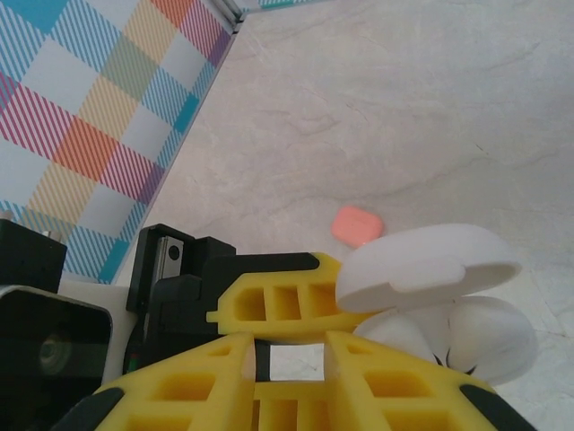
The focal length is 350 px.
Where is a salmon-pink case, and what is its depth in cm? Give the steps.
Location: (358, 225)
Edges: (348, 245), (366, 211)
Size in pixels = √((366 - 348)² + (245 - 211)²) = 38 px
Physical size ≈ 4.5 cm
Depth = focal length · physical size / size in pixels = 350 · 4.5 / 38 = 41.4 cm
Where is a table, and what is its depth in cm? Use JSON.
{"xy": [430, 108], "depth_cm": 43.8}
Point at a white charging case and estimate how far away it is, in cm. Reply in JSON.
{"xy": [471, 341], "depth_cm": 8.5}
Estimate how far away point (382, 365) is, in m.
0.071
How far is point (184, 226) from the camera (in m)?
0.598
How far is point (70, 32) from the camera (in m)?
0.571
